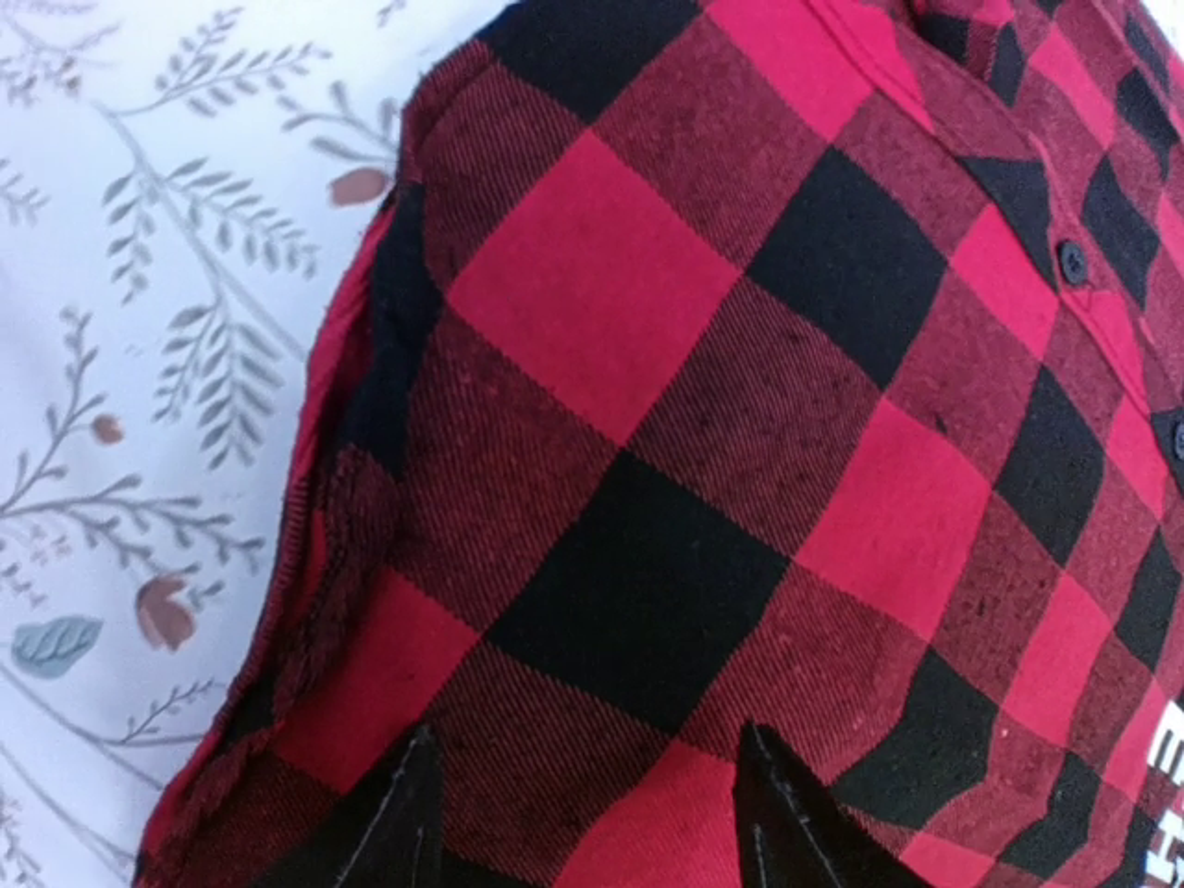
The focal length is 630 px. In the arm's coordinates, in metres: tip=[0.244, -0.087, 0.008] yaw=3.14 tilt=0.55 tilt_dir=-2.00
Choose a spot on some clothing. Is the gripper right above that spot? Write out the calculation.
Clothing: pixel (746, 378)
Spot straight below the gripper: (583, 745)
Gap right in the image: about 0.030 m
Gap up in the image: about 0.062 m
Image right, in the arm's axes = (cos(yaw), sin(yaw)) = (cos(3.14), sin(3.14)) = (-1.000, 0.002)
Image up, in the arm's axes = (-sin(yaw), cos(yaw)) = (-0.002, -1.000)
Move = gap right * image right + gap up * image up = 0.030 * (-1.000, 0.002) + 0.062 * (-0.002, -1.000) = (-0.030, -0.062) m
New position = tip + move = (0.244, -0.087) + (-0.030, -0.062) = (0.214, -0.149) m
Distance to move = sqrt((-0.030)^2 + (-0.062)^2) = 0.069 m
Lined up (within 0.02 m)? 0.069 >= 0.02, so no
